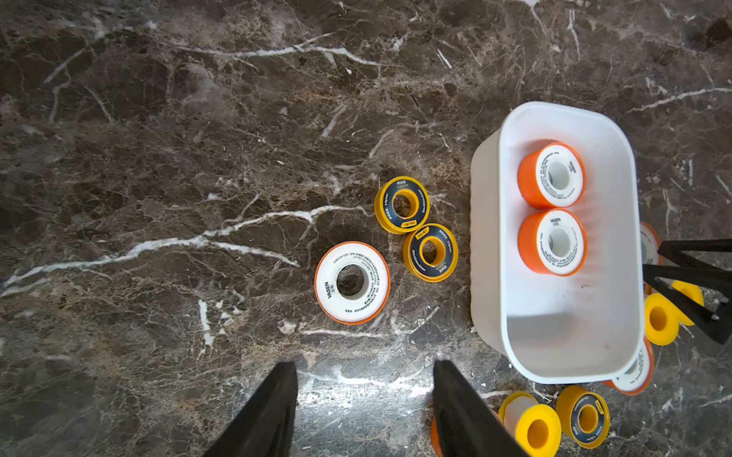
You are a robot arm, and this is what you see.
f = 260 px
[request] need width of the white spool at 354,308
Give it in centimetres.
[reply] About 7.0 centimetres across.
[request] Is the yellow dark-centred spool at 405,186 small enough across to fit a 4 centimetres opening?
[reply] no
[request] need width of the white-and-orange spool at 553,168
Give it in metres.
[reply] Close to 0.078 metres.
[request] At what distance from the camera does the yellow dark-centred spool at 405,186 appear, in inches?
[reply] Looks like 10.4 inches.
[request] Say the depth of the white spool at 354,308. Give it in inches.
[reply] The depth is 9.4 inches.
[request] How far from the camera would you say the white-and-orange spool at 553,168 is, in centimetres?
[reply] About 29.9 centimetres.
